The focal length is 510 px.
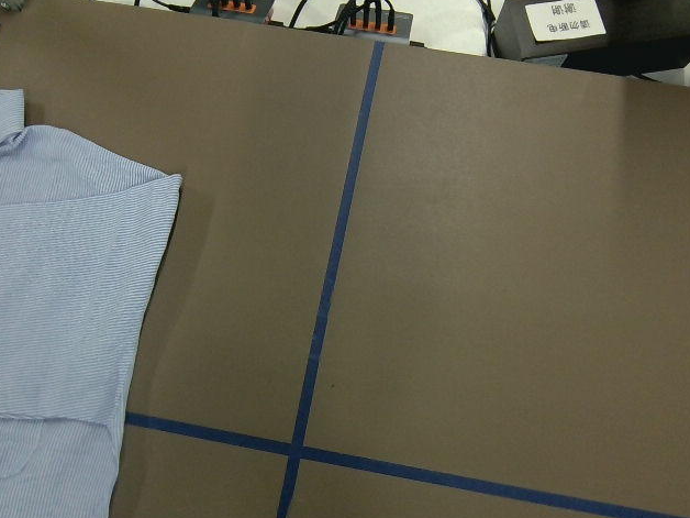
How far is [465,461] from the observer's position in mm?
418

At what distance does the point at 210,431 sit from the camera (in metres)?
0.43

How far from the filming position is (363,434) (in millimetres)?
424

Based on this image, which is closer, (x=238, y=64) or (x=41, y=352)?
(x=41, y=352)

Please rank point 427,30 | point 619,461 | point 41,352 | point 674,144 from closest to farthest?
1. point 619,461
2. point 41,352
3. point 674,144
4. point 427,30

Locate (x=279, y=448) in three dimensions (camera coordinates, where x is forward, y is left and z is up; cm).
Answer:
(42.2, 5.4, -15.7)

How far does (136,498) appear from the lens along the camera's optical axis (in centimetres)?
41.5

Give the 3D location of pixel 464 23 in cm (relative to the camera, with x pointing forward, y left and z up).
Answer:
(63.8, -15.0, 29.6)

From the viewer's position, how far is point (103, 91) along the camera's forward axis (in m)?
0.51

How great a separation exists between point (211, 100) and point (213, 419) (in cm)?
30.3

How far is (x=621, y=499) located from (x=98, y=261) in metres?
0.49

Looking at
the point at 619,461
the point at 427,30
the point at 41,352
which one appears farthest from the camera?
the point at 427,30

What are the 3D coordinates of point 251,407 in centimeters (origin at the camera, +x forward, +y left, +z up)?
(43.1, 8.0, -12.6)

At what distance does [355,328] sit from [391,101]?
22.5cm

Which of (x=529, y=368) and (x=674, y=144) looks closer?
(x=529, y=368)

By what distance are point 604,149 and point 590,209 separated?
0.06 metres

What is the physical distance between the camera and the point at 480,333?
0.44 m

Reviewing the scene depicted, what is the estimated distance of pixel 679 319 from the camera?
44.4cm

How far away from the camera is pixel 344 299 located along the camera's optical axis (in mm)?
453

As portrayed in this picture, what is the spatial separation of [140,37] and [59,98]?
0.332 feet

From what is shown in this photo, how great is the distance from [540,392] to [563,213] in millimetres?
163

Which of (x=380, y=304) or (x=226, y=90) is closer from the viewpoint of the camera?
(x=380, y=304)

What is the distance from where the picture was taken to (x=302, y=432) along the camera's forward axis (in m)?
0.42
